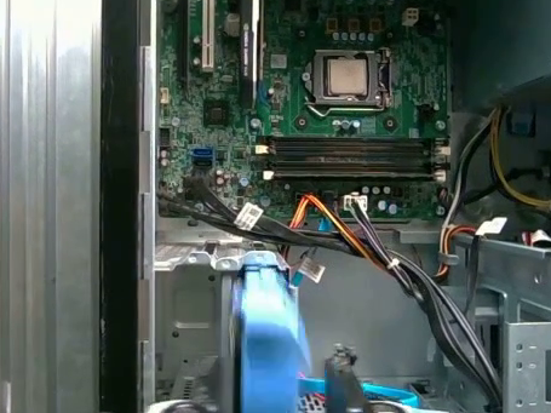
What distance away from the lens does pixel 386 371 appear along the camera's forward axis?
0.434m

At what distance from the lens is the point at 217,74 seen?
393 millimetres

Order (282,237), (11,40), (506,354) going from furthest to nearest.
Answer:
(11,40)
(282,237)
(506,354)

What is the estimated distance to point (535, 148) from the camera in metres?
0.432

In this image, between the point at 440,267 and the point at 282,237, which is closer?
the point at 282,237

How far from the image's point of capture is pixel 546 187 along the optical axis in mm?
431

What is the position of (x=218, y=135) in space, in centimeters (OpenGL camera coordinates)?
(-4.7, 5.9, -39.4)

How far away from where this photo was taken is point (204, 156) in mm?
387

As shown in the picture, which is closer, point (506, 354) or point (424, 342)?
point (506, 354)

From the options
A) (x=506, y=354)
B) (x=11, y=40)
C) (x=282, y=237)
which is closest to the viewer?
(x=506, y=354)

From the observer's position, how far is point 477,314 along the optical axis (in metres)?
0.424

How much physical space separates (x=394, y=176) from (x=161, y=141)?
19.2 cm

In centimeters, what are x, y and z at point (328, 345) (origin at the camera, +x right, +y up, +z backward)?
(4.6, -12.2, -42.9)

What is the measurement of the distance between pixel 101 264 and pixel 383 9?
315mm

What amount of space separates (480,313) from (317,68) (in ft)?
0.824

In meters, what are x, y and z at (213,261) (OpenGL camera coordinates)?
(-0.034, -0.030, -0.262)

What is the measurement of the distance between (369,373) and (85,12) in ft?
1.325

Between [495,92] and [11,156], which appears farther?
[11,156]

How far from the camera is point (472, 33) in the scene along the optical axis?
385mm

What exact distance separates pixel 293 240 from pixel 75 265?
19.7cm

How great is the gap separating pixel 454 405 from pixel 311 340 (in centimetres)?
12.5

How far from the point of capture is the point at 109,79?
23.3 cm

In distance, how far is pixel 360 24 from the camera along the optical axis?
0.402 m
